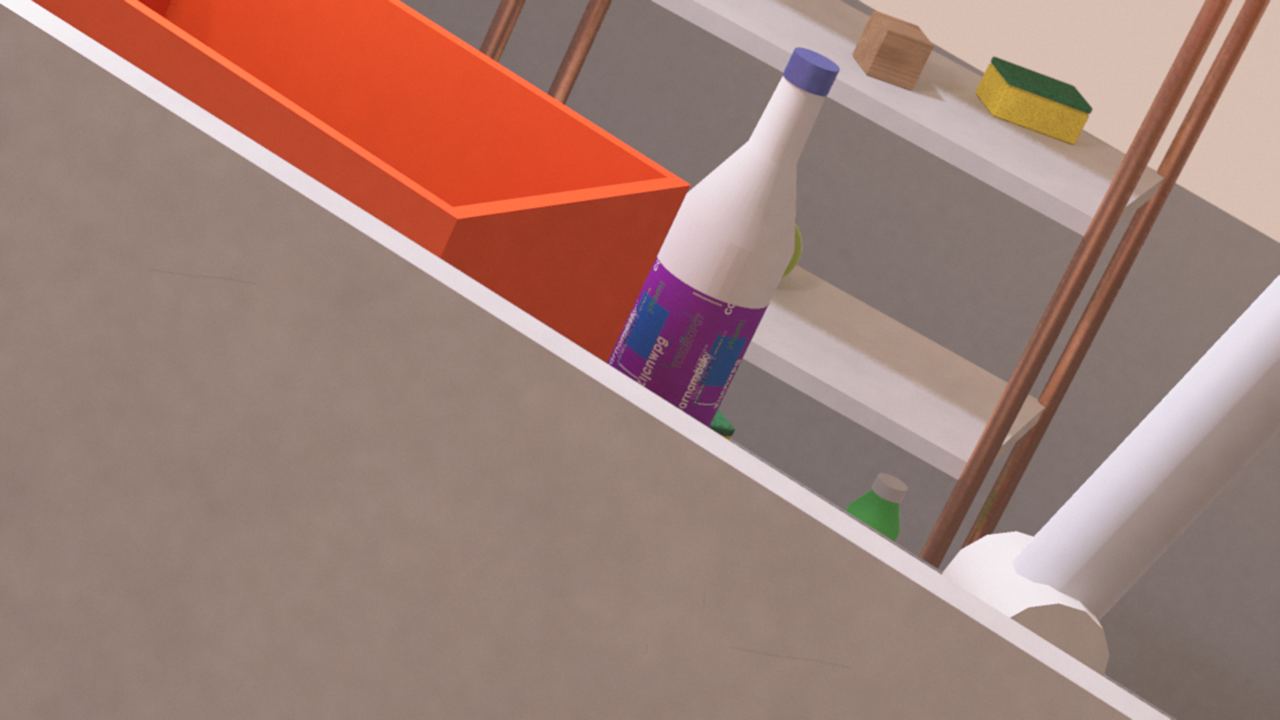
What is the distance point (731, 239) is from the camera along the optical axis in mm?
2206

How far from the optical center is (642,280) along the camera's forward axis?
2173mm

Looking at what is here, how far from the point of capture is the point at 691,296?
7.284 feet

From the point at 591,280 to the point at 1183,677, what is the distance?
2.38m

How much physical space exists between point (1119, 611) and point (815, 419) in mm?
453

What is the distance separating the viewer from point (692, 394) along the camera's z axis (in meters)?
2.24

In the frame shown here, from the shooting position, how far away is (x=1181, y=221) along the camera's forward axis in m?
6.26

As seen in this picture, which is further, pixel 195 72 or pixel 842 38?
pixel 842 38

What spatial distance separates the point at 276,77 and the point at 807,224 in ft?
10.15

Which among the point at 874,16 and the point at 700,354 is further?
the point at 874,16

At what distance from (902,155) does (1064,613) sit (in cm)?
391.4

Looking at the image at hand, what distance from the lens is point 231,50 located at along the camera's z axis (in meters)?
2.29

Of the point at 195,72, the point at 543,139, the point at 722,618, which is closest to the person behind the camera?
the point at 722,618

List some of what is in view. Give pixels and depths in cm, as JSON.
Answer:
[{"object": "bottle", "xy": [724, 255], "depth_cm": 220.9}]

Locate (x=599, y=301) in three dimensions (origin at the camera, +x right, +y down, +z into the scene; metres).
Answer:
(-0.023, -0.034, 2.138)

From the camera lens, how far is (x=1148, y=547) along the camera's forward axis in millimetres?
2011

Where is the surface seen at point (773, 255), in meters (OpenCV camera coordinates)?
(0.080, -0.063, 2.217)

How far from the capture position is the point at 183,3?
2303mm
